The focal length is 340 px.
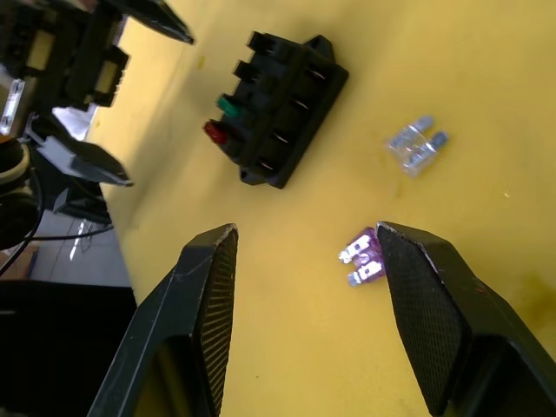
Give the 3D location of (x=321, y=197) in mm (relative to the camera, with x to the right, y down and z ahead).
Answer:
(20, -4, 155)

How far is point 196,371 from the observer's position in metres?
0.061

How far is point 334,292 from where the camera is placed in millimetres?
137

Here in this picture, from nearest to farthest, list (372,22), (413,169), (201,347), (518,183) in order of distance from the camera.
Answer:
(201,347), (518,183), (413,169), (372,22)

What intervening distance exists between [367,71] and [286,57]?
1.46 inches

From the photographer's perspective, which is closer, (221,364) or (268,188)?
(221,364)

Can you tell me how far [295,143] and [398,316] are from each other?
9.8 centimetres

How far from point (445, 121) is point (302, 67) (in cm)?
6.7

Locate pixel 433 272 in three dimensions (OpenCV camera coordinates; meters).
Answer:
(0.032, 0.014, 0.070)

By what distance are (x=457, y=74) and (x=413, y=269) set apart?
80 millimetres

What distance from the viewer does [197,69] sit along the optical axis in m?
0.281

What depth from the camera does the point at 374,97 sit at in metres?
0.146

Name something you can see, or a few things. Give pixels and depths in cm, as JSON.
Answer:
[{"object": "pale grey fuse", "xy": [416, 144], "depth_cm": 12.5}, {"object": "purple fuse", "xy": [365, 258], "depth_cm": 12.8}]

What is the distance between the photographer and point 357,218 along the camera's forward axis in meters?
0.138

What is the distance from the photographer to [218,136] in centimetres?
16.3

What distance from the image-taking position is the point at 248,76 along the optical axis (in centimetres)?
16.9

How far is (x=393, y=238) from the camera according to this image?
9.6 centimetres

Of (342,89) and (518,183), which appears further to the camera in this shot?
(342,89)
